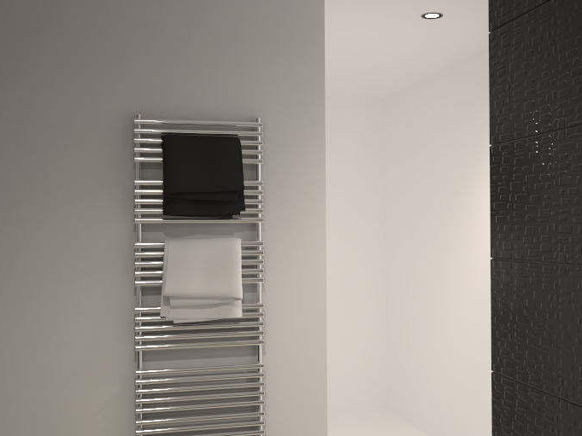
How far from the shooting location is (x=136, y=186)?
2799 mm

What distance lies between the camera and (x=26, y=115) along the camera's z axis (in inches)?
108

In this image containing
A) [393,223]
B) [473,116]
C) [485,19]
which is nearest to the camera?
[485,19]

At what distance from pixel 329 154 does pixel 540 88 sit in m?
4.48

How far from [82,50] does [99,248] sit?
2.36 ft

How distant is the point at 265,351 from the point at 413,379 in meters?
2.92

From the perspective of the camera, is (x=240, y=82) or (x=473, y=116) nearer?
(x=240, y=82)

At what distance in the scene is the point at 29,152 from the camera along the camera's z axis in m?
2.74

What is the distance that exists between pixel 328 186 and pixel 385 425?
6.25 ft

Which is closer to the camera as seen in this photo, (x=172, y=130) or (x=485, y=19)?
(x=172, y=130)

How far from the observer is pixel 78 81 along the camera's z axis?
278cm

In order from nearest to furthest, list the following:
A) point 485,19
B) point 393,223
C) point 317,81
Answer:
1. point 317,81
2. point 485,19
3. point 393,223

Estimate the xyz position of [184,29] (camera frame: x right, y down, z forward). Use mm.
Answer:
(-399, -707, 2864)

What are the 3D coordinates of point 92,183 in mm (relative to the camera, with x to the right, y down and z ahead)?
(-717, -124, 2788)

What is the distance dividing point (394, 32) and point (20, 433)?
8.80 feet

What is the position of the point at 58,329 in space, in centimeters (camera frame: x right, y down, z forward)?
(-83, 40, 276)

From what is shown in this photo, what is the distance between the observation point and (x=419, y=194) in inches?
214

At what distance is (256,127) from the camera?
2.89 meters

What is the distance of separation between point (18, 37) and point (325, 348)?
1608 millimetres

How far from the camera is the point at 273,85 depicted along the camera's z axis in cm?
293

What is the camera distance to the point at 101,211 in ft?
9.16

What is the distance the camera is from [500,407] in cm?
180

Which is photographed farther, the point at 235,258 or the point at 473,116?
the point at 473,116
